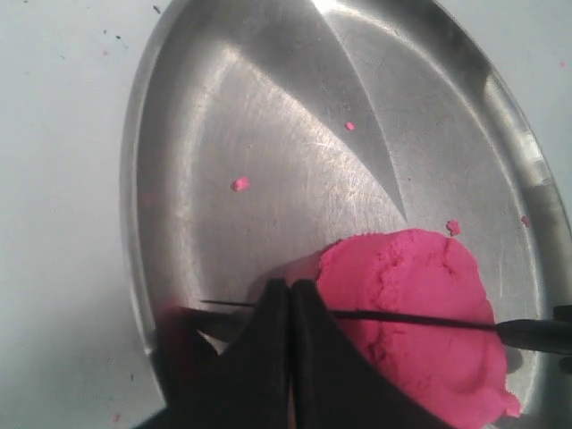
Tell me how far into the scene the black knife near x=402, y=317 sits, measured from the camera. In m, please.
That's 0.127 m.
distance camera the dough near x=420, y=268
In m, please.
The dough near x=420, y=268 sits about 0.137 m away.
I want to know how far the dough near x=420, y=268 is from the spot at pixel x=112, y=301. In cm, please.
Around 9.1 cm, point to point.
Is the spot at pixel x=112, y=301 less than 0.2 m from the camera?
Yes
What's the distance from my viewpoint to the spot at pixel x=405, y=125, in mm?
Close to 214 mm.
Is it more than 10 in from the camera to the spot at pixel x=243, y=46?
No
